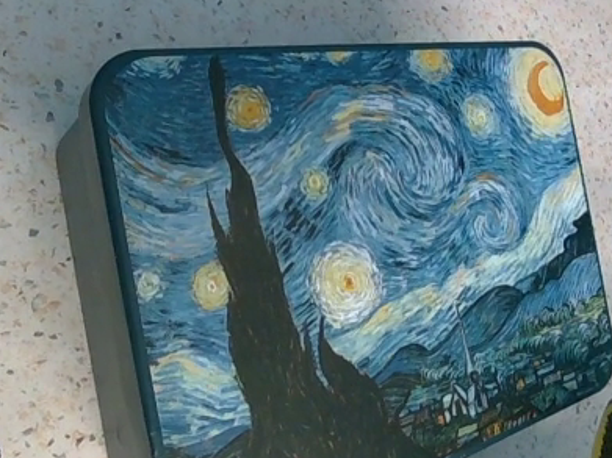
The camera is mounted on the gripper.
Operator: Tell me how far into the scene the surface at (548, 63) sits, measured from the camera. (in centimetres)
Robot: 22.5
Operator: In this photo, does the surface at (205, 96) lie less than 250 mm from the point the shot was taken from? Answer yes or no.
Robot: Yes
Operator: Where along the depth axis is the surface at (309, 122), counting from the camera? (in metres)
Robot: 0.169
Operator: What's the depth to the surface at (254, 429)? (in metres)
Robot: 0.153
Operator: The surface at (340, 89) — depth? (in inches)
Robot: 6.9
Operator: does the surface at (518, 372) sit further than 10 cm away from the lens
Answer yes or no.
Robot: Yes
